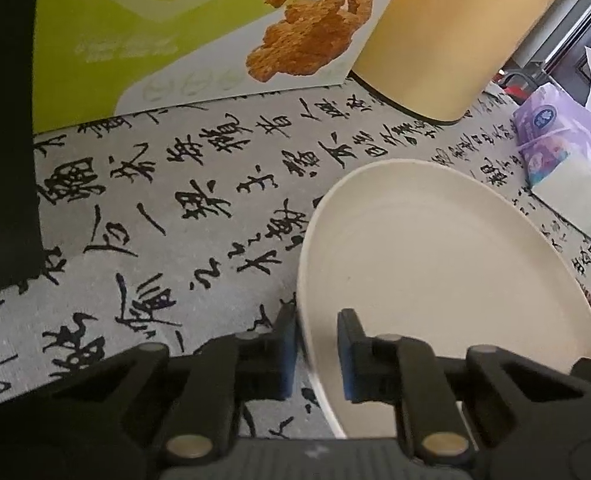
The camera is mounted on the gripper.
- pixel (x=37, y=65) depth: 14.7 centimeters.
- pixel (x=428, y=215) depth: 23.7 centimeters.
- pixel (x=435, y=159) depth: 30.2 centimeters.
